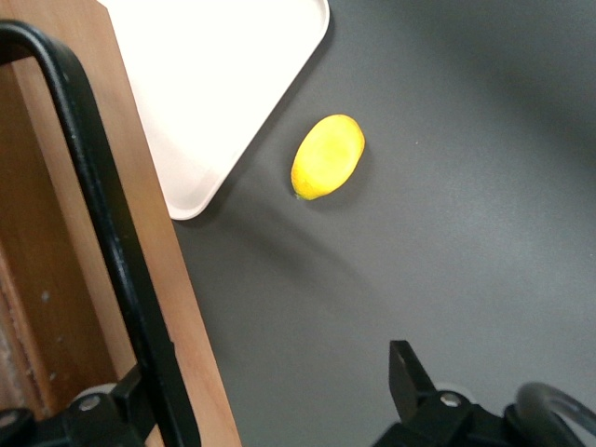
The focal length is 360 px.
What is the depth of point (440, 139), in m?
0.344
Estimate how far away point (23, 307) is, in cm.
11.3
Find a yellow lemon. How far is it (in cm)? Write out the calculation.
Location: (329, 156)
Edge pixels: (302, 198), (351, 117)
Span in the image = √((351 − 302)² + (198 − 117)²) = 95 px
True span ≈ 8.7 cm
Depth = focal length × true span ÷ span in the image = 360 × 8.7 ÷ 95 = 33.0 cm
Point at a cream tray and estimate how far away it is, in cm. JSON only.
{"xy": [215, 74], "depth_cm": 35.7}
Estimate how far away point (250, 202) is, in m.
0.376
